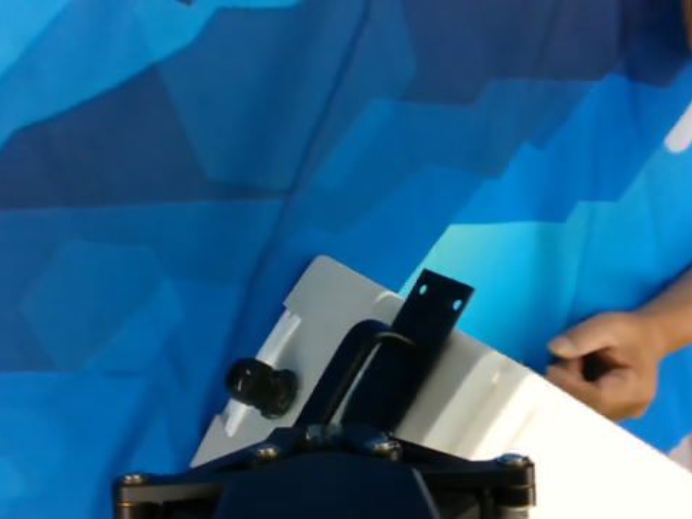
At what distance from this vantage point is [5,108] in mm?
319

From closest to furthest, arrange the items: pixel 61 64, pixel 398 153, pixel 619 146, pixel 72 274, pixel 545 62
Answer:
1. pixel 61 64
2. pixel 72 274
3. pixel 398 153
4. pixel 545 62
5. pixel 619 146

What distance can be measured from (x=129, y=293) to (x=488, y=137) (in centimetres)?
28.0

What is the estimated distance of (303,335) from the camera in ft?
1.283

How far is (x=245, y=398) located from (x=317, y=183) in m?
0.149

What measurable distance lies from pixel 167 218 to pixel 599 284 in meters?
0.412

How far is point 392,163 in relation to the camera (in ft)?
1.478

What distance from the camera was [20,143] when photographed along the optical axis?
327 millimetres

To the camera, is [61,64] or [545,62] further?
[545,62]

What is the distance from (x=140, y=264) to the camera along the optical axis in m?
0.377

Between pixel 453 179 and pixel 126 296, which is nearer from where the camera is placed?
pixel 126 296

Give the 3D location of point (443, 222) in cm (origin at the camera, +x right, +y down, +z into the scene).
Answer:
(7.3, -2.8, 49.1)

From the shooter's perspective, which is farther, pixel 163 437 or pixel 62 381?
pixel 163 437

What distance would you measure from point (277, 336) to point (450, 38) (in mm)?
232

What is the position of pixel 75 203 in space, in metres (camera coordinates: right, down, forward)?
(-0.146, -0.030, 0.349)

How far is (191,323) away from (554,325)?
342 millimetres

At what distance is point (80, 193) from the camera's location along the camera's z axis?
0.349m

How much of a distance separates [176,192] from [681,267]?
524mm

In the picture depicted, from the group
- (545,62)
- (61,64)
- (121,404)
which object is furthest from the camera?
(545,62)

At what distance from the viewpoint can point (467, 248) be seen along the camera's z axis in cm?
51.0

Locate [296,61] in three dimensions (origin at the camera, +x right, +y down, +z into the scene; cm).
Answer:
(-3.0, -11.9, 39.3)

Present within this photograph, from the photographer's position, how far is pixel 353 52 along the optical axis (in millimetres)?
411

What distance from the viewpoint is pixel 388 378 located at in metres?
0.282
